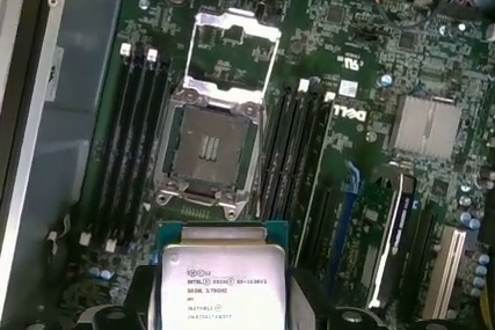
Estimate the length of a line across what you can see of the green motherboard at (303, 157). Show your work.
Real size ≈ 31.1 cm
Edges: (95, 129), (493, 184)
Size in the image = √((493 − 95)² + (184 − 129)²) = 402 px
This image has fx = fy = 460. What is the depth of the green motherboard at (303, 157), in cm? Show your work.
Distance from the camera = focal length × real size / size in the image = 460 × 31.1 / 402 = 35.6 cm
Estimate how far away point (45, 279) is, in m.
0.318
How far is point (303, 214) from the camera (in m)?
0.356
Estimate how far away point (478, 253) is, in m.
0.352
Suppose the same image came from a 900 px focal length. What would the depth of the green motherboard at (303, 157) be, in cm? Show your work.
Distance from the camera = focal length × real size / size in the image = 900 × 31.1 / 402 = 69.6 cm
